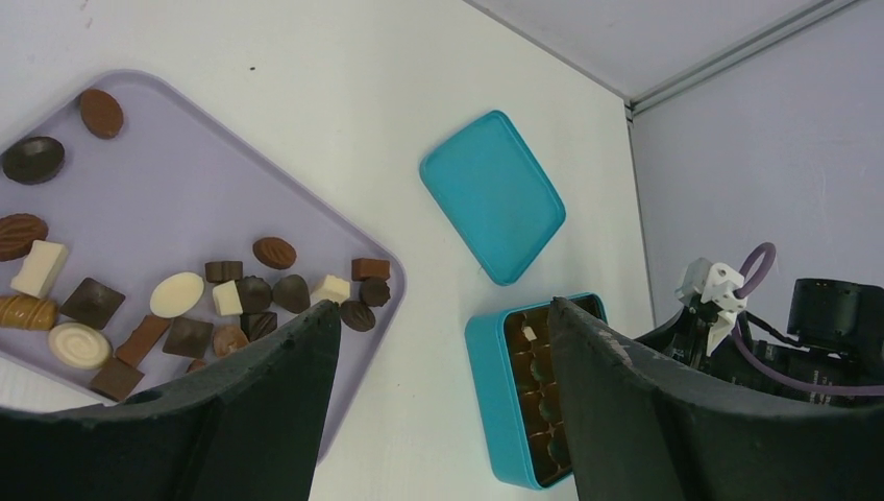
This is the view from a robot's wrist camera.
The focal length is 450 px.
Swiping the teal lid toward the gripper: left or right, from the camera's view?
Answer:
left
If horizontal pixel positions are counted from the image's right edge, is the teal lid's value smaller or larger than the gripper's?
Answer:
smaller
